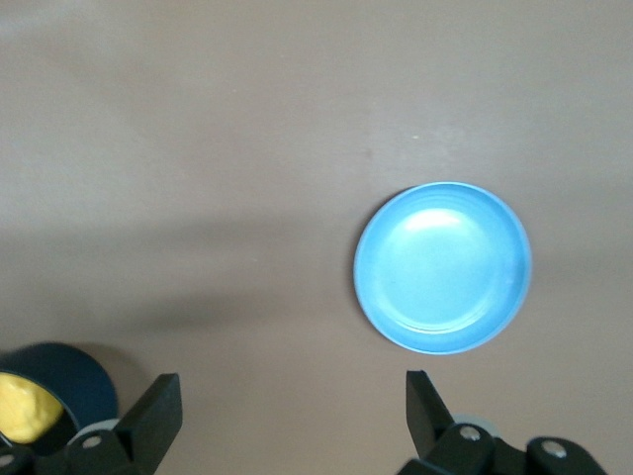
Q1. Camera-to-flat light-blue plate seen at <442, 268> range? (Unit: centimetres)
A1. Approx. 44.1 centimetres

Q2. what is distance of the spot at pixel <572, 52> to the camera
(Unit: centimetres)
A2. Approx. 42.1 centimetres

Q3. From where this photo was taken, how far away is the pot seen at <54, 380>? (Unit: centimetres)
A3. Approx. 39.1 centimetres

